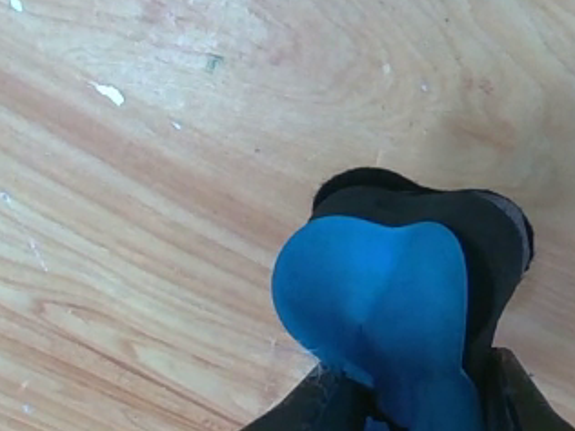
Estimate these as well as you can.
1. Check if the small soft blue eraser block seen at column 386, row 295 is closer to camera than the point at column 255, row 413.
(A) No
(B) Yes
B
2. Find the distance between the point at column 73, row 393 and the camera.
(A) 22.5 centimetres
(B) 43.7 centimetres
A
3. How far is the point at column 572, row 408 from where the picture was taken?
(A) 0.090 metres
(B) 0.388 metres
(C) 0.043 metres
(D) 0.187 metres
D
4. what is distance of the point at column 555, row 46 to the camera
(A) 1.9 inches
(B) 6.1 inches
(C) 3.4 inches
B
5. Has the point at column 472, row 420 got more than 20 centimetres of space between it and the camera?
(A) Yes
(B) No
B
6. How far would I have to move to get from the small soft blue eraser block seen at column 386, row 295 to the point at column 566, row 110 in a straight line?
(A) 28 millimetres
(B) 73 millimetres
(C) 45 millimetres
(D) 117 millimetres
B
